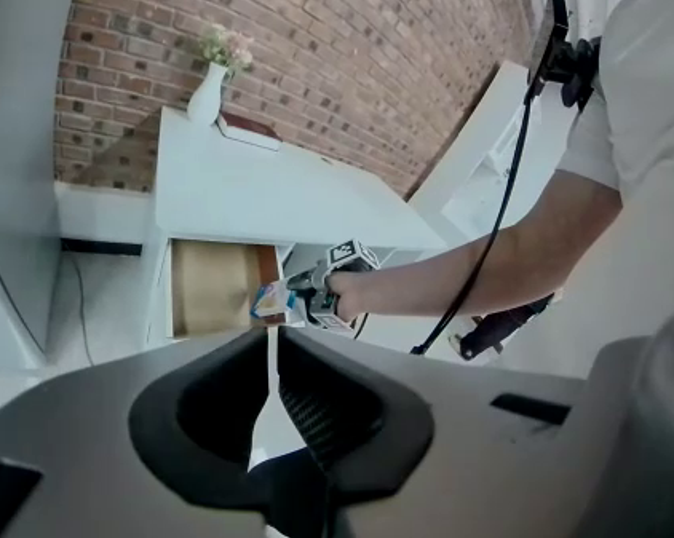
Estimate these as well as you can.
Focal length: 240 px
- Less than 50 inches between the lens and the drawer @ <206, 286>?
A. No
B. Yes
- B
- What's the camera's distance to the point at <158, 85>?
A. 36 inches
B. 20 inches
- B
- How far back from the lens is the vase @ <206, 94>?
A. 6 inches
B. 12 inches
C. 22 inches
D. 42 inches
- C
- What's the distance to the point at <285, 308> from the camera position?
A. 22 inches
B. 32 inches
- A
